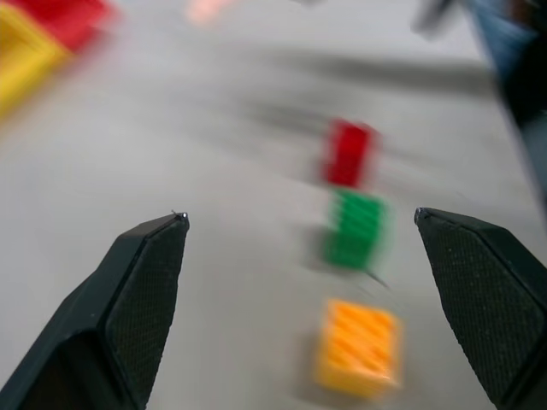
depth order point (32, 35) vs point (505, 272) - farther:
Point (32, 35)
camera range to point (507, 290):
64 millimeters
measured distance point (370, 336) to point (32, 35):
383 millimeters
